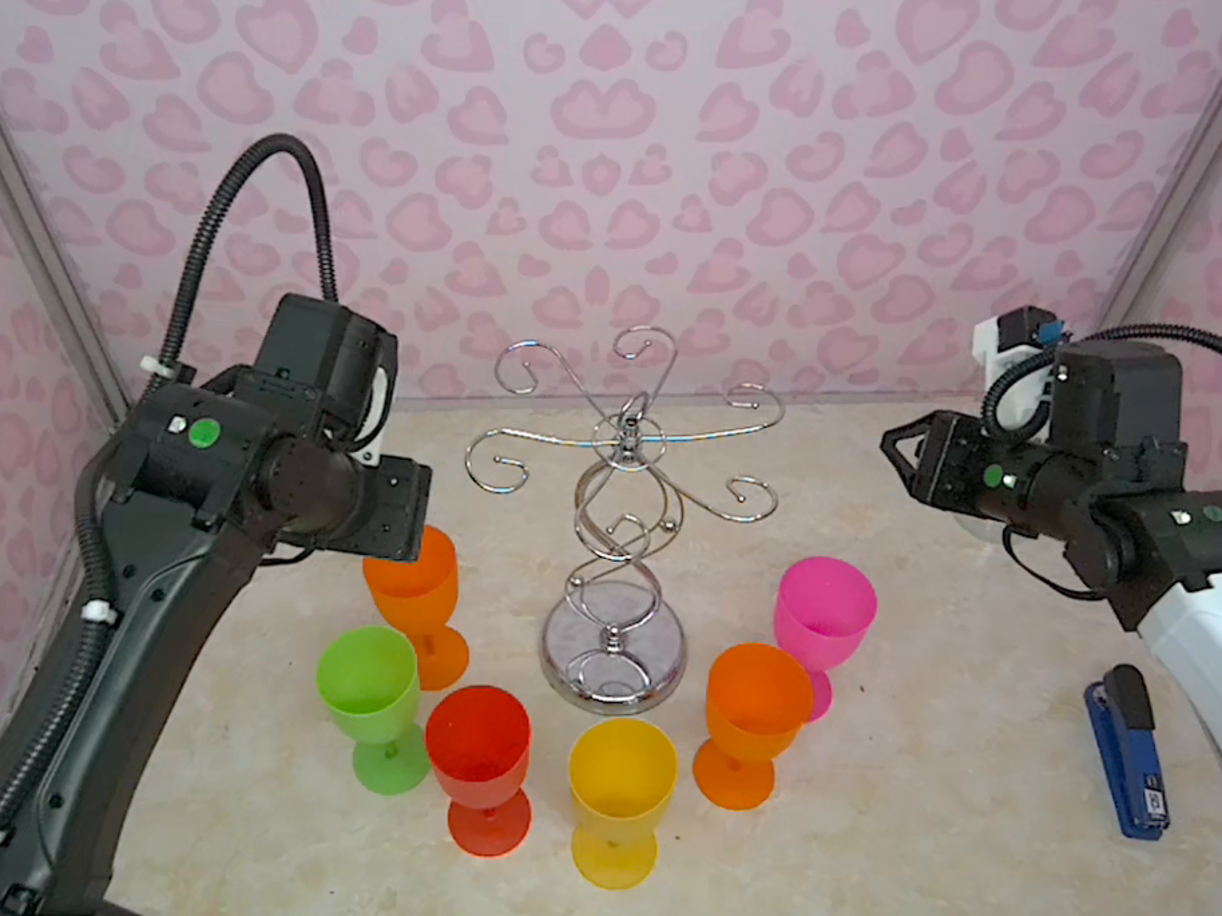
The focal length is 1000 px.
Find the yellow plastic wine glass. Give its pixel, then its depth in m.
(623, 772), 0.814 m
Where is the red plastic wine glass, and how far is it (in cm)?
(485, 741), 79.5 cm
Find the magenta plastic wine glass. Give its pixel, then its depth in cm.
(824, 609), 89.7 cm
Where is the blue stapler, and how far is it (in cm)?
(1122, 705), 92.0 cm
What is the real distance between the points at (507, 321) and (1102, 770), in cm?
76.6
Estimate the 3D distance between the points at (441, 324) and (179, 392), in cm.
70.4
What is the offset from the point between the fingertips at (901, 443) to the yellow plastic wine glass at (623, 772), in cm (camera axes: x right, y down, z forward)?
-21.6, 26.6, 2.9
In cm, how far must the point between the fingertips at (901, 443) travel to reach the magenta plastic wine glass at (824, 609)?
18.5
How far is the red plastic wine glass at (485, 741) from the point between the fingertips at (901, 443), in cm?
40.3
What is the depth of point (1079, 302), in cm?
116.2
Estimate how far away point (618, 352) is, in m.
0.825
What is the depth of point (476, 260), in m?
1.105
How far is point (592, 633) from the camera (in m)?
0.985
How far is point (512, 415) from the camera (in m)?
1.219
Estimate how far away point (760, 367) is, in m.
1.241
